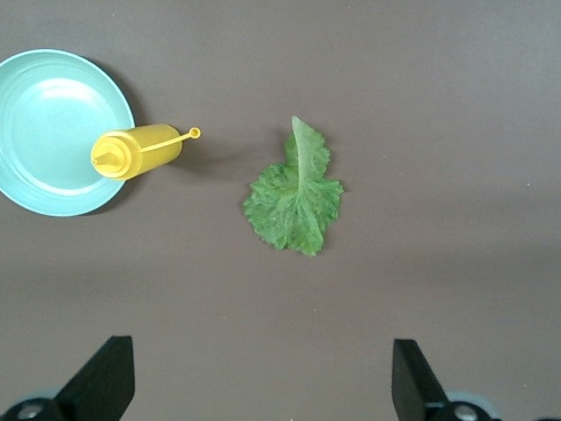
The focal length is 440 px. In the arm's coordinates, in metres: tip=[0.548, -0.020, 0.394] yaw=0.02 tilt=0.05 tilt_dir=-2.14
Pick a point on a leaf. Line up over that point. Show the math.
Leaf: pixel (291, 204)
Going straight down, the gripper lands at: (293, 186)
Gap right in the image ≈ -0.002 m
Gap up in the image ≈ -0.021 m
Image right, in the arm's axes = (cos(yaw), sin(yaw)) = (cos(0.02), sin(0.02)) = (1.000, 0.020)
Image up, in the arm's axes = (-sin(yaw), cos(yaw)) = (-0.020, 1.000)
Move = gap right · image right + gap up · image up = -0.002 · (1.000, 0.020) + (-0.021) · (-0.020, 1.000) = (-0.002, -0.021) m
Target = tip + move = (0.548, -0.020) + (-0.002, -0.021) = (0.546, -0.041) m
Length of the move = √((-0.002)² + (-0.021)²) = 0.021 m
Lined up to begin with (within 0.02 m)? 0.021 ≥ 0.02, so no
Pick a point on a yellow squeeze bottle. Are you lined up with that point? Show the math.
Yellow squeeze bottle: pixel (125, 152)
Going straight down, the gripper lands at: (293, 186)
Gap right in the image ≈ -0.149 m
Gap up in the image ≈ 0.056 m
Image right, in the arm's axes = (cos(yaw), sin(yaw)) = (cos(0.02), sin(0.02)) = (1.000, 0.020)
Image up, in the arm's axes = (-sin(yaw), cos(yaw)) = (-0.020, 1.000)
Move = gap right · image right + gap up · image up = -0.149 · (1.000, 0.020) + 0.056 · (-0.020, 1.000) = (-0.150, 0.053) m
Target = tip + move = (0.548, -0.020) + (-0.150, 0.053) = (0.398, 0.033) m
Length of the move = √((-0.150)² + 0.053²) = 0.159 m
Lined up (within 0.02 m)? 0.159 ≥ 0.02, so no
